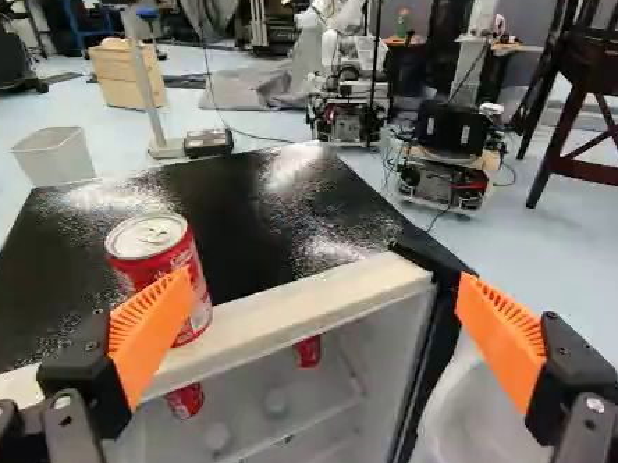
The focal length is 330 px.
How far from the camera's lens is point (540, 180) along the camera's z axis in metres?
1.723

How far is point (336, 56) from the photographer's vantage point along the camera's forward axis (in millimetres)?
2256

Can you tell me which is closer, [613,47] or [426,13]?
[613,47]

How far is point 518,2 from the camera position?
8.347 feet

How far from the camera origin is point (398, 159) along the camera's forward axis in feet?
5.717

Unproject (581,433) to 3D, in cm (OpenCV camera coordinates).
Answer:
(7.8, 5.8, 9.4)

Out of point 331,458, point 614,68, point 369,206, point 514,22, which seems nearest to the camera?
point 369,206

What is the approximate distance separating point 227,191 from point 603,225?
81.72 inches

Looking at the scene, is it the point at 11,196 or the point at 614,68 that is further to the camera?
the point at 11,196

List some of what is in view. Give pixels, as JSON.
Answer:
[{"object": "red can", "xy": [159, 267]}]

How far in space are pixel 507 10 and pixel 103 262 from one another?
137.61 inches

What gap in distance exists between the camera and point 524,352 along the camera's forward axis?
0.121 meters

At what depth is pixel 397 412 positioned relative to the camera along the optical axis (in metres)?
0.533

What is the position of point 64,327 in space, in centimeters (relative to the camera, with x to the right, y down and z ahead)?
(-22.0, 8.6, 31.9)

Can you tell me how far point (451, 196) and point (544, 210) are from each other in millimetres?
599

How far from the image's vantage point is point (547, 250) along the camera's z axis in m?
1.554

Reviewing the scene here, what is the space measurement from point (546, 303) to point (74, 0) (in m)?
7.146

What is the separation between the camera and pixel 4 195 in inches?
80.73
